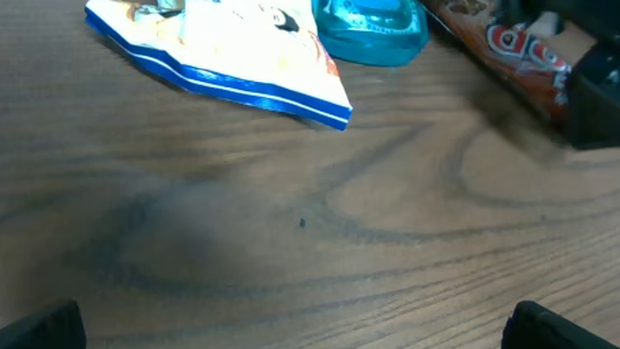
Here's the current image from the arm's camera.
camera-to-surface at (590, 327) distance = 27.6 cm.
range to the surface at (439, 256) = 25.9 cm.
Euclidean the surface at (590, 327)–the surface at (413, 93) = 18.2 cm.
